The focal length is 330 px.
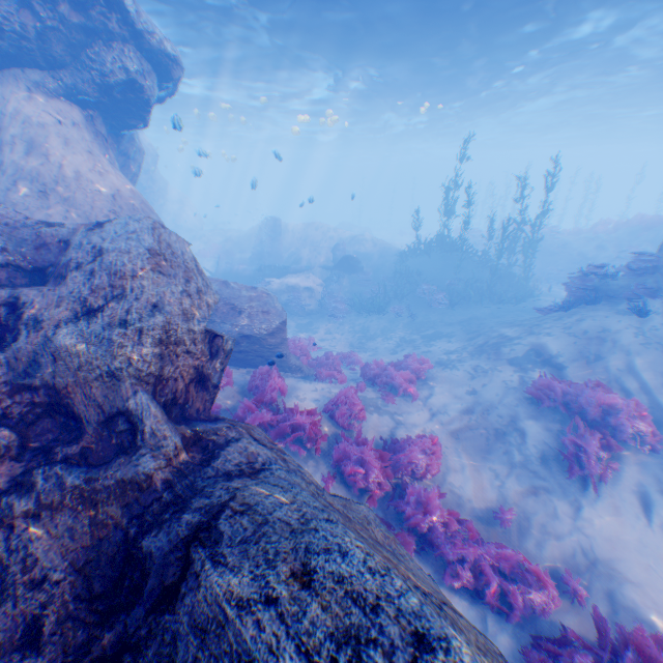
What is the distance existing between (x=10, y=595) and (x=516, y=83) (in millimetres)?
31851

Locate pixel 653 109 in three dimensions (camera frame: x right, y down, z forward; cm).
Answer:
(2897, -2002, 2986)

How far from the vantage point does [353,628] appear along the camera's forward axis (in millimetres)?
1920

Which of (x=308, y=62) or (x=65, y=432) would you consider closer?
(x=65, y=432)

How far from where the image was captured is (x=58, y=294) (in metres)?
4.54

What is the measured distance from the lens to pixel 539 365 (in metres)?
10.5

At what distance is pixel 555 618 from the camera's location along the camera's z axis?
17.6ft

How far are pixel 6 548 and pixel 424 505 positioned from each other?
6.05m

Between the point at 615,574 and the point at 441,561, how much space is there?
3082mm

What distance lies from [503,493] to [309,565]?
668 centimetres

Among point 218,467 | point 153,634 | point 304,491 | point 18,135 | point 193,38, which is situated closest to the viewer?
point 153,634

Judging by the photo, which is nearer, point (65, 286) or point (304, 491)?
point (304, 491)

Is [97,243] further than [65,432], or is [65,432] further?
[97,243]

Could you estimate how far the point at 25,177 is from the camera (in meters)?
8.54

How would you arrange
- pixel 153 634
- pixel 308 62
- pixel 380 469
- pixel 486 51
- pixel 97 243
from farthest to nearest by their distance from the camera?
pixel 308 62 > pixel 486 51 > pixel 380 469 > pixel 97 243 > pixel 153 634

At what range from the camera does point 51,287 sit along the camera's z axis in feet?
16.1

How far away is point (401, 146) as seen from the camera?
181 ft

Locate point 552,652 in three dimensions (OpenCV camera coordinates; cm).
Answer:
(311, 451, 467)

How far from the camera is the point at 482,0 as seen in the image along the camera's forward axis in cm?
1299

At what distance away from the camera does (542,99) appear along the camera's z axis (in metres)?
27.0

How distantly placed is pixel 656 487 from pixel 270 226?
26098 millimetres

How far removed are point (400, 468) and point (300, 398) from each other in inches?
118

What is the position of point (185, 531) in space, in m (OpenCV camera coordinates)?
(-1.26, 1.74, 2.88)
